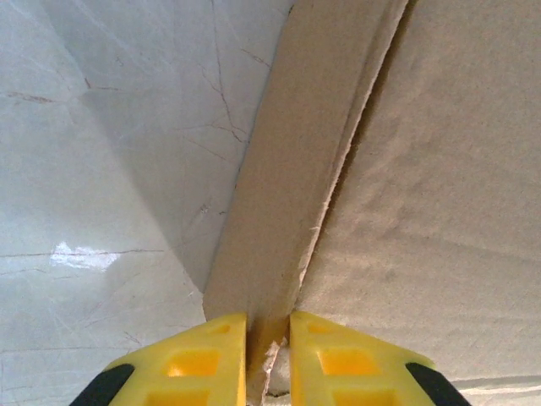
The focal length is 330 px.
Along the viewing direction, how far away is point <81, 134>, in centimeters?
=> about 9.8 cm
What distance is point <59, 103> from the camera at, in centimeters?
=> about 9.3 cm
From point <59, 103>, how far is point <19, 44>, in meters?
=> about 0.016 m
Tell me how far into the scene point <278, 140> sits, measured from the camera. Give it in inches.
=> about 4.0 in
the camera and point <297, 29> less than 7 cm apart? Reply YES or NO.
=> NO
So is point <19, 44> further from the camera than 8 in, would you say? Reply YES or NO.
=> NO
